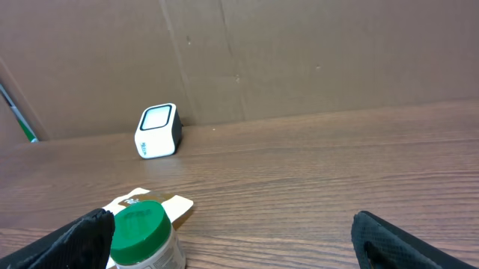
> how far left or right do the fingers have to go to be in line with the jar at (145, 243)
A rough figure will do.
My estimate is 0.09m left.
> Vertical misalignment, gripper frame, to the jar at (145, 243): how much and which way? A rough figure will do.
0.12m down.
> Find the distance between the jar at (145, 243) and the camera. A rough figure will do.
Roughly 0.23m.
